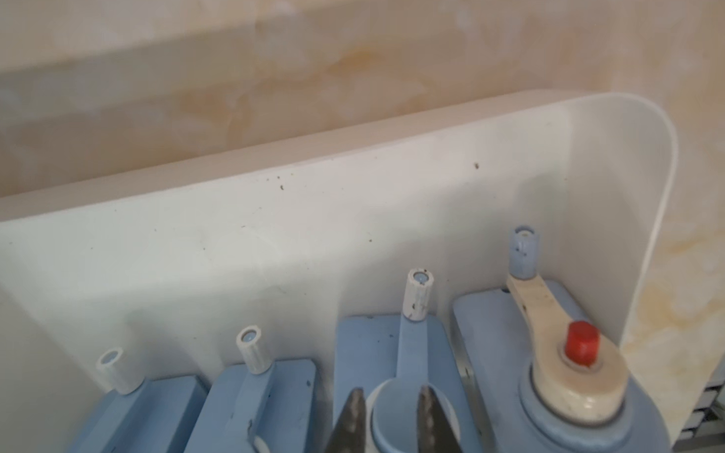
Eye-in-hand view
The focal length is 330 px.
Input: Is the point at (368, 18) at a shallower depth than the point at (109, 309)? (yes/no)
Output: Yes
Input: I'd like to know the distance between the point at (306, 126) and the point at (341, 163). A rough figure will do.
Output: Approximately 2 centimeters
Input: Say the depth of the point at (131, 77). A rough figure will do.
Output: Approximately 12 centimeters
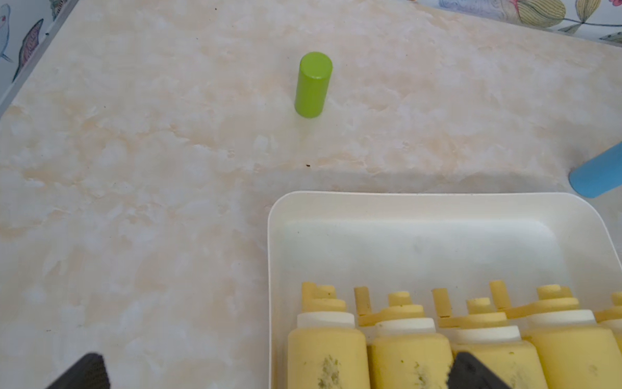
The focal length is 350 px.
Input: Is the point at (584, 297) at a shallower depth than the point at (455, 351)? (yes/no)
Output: No
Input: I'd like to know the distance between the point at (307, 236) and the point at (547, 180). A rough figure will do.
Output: Approximately 25 centimeters
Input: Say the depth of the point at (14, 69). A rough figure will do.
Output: Approximately 38 centimeters
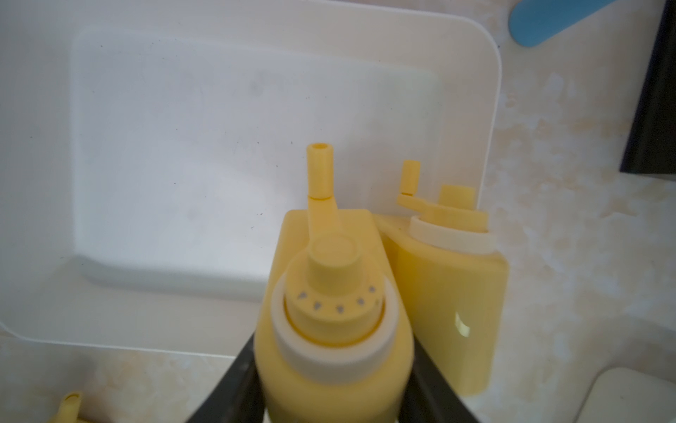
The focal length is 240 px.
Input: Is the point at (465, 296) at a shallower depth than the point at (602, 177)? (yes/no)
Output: Yes
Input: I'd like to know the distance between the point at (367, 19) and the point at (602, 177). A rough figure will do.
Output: Approximately 20 centimeters
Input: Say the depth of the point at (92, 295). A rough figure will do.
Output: Approximately 17 centimeters
